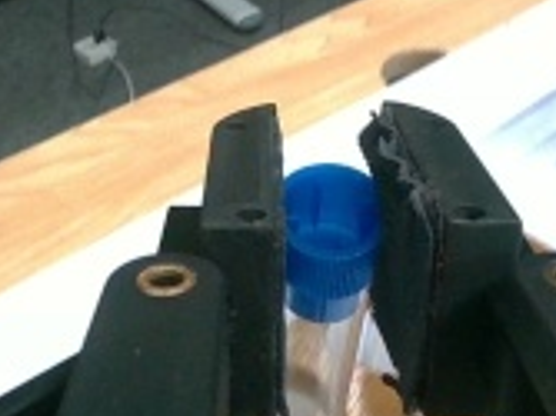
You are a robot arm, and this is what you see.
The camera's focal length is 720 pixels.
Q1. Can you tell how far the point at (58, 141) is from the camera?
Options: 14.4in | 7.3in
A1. 14.4in

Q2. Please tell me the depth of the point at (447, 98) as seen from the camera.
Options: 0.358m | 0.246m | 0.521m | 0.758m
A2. 0.358m

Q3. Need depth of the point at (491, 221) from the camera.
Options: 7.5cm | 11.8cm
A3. 7.5cm

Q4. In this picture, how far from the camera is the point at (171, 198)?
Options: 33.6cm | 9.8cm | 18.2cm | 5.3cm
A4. 33.6cm

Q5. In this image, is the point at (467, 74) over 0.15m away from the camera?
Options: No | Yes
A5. Yes

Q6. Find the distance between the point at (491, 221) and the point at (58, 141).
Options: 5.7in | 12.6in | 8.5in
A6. 12.6in

